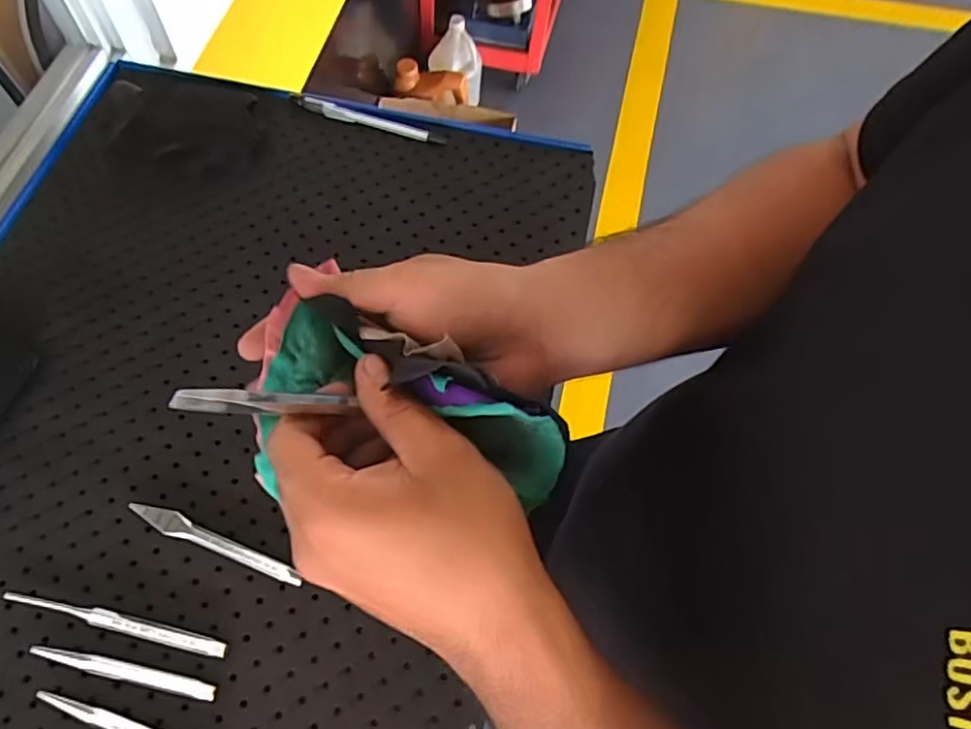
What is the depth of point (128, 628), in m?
0.390
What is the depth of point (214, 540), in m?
0.407
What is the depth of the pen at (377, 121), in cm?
56.5
